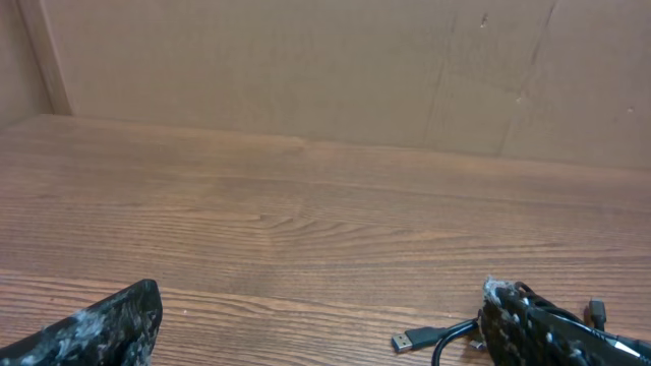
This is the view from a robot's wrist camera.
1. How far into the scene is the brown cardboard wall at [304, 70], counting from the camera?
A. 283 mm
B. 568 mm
B.
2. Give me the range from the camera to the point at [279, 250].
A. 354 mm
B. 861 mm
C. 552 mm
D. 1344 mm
A.
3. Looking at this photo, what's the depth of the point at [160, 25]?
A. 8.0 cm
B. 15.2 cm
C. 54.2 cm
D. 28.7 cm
C.
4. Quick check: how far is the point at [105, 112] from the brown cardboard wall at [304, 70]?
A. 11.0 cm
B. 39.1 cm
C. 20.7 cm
B.
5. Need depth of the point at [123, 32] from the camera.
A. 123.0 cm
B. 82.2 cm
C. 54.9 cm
C.
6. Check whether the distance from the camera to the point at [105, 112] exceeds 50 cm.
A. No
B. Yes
B.
